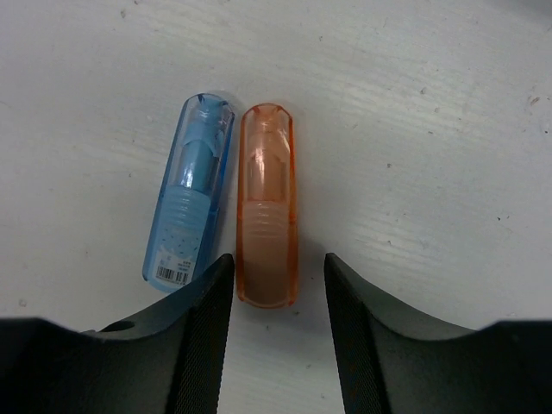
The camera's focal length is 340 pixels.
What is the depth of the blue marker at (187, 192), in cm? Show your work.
Actual span: about 2.5 cm
Endpoints: (161, 187), (219, 199)
Span in pixels = sqrt((219 - 161)^2 + (199 - 187)^2) = 59 px
Depth = focal length * actual span / span in pixels = 340 * 2.5 / 59 = 14.4 cm
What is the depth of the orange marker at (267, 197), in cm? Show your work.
Actual span: about 8.4 cm
Endpoints: (267, 103), (267, 307)
Span in pixels = 307 - 103 = 204 px
Depth = focal length * actual span / span in pixels = 340 * 8.4 / 204 = 14.0 cm
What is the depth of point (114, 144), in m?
0.150
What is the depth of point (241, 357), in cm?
17.9
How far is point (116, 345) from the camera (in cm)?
4.5
